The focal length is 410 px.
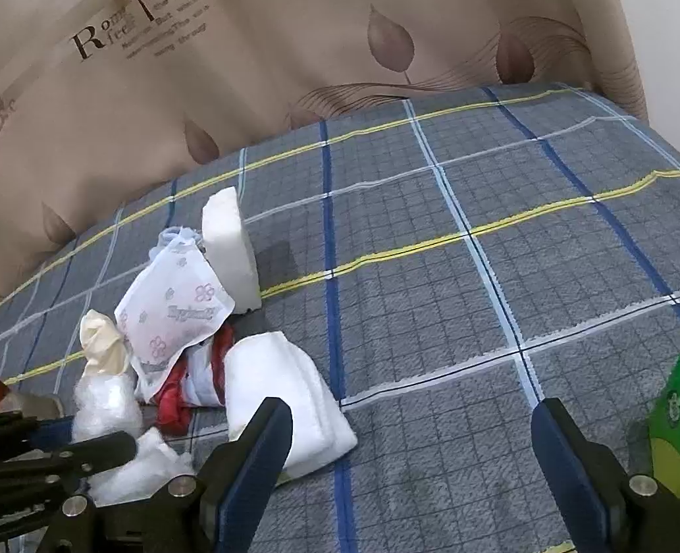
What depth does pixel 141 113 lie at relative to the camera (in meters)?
0.450

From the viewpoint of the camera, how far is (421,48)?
433 millimetres

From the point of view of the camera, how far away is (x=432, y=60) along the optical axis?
44.3 centimetres

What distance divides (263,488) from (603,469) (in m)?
0.076

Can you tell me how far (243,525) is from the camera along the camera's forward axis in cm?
7.2

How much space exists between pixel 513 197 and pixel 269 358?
0.708ft

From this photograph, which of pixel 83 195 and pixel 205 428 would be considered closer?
pixel 205 428

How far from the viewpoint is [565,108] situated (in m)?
0.363

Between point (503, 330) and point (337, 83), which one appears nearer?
point (503, 330)

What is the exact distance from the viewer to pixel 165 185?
50.4 cm

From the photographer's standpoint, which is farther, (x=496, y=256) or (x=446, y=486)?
(x=496, y=256)

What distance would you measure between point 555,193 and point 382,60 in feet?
0.938

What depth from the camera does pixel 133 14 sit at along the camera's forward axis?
0.332 meters

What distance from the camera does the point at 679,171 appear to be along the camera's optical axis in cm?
23.9

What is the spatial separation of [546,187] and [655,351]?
6.52 inches

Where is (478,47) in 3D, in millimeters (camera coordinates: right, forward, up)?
(159, 427, 290)

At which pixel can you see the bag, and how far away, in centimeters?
(104,404), 20.7 centimeters

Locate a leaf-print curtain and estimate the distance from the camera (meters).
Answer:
(282,16), 0.393 meters

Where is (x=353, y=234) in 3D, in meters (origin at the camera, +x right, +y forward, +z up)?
(0.010, 0.322, 0.034)
